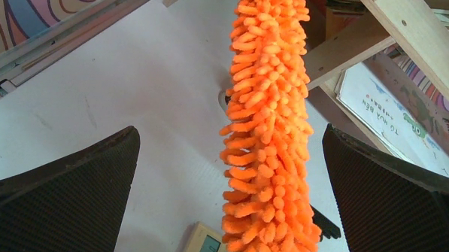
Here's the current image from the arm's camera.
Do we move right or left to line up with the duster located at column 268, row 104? right
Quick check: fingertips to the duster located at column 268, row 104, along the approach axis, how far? 0.062 m
